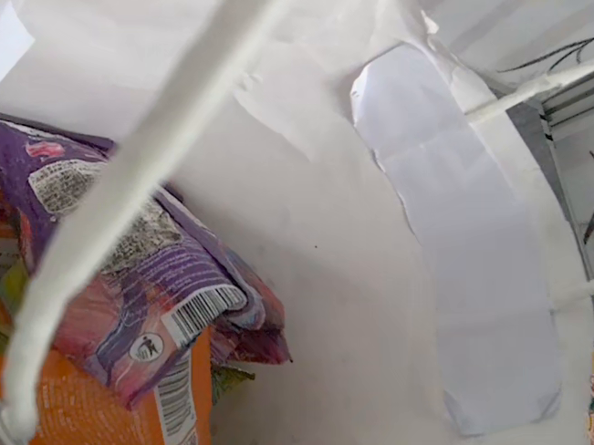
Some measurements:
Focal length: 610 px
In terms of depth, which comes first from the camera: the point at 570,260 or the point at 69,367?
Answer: The point at 69,367
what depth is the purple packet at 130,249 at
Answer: 22.4 centimeters
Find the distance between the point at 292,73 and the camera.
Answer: 26.5 centimeters
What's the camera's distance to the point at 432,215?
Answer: 26.8 centimeters
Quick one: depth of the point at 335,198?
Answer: 29.2 centimeters
